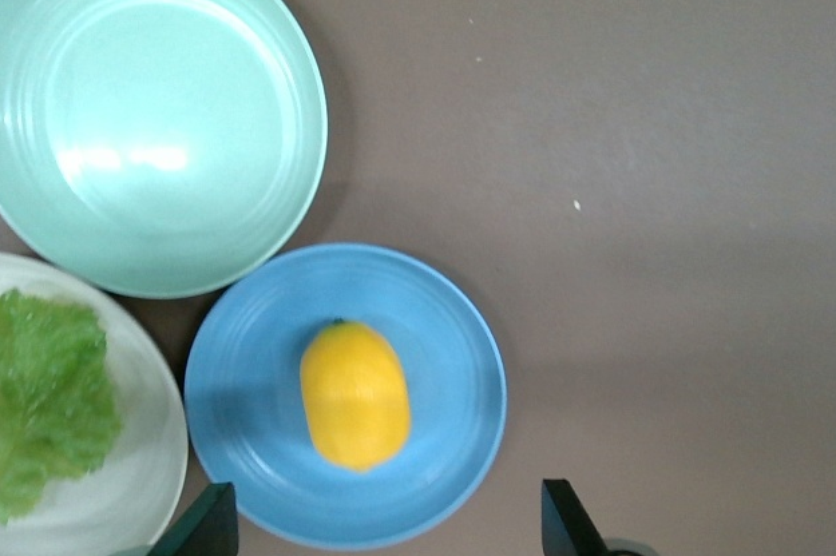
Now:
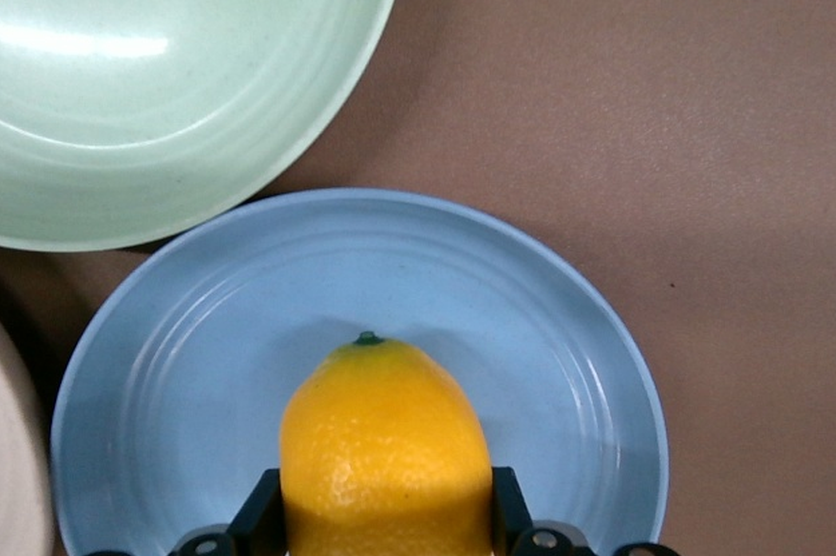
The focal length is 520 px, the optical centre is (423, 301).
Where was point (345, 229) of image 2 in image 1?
[319, 265]
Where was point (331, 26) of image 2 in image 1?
[297, 169]
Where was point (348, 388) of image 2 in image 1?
[330, 340]
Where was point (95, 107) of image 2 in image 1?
[184, 224]
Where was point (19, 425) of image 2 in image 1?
[169, 388]
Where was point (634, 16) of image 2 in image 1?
[448, 137]
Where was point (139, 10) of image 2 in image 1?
[202, 173]
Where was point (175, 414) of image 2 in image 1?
[243, 379]
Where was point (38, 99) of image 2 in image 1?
[156, 224]
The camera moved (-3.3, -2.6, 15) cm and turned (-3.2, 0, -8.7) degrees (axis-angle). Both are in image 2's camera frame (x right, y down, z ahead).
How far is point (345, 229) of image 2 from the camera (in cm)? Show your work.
Match in image 1: (319, 265)
Lens distortion: small
Corrected for the turn = (319, 265) rotated by (3.2, 0, 8.7) degrees = (327, 220)
Parallax in x = 327 - 345 = -18 px
Pixels from centre = 327 - 423 = -96 px
Depth = (focal length * move right - pixels from centre * move ahead) / parallax = (520 * (-3.3) - (-96) * 15) / (-18) = (-1716 - (-1440)) / (-18) = -276 / (-18) = 15.3 cm
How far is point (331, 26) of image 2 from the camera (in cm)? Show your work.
Match in image 1: (297, 169)
Lens distortion: small
Corrected for the turn = (297, 169) rotated by (3.2, 0, 8.7) degrees = (319, 120)
Parallax in y = 120 - 26 = 94 px
Pixels from centre = 120 - 301 = -181 px
Depth = (focal length * move down - pixels from centre * move ahead) / parallax = (520 * (-2.6) - (-181) * 15) / 94 = (-1352 - (-2715)) / 94 = 1363 / 94 = 14.5 cm
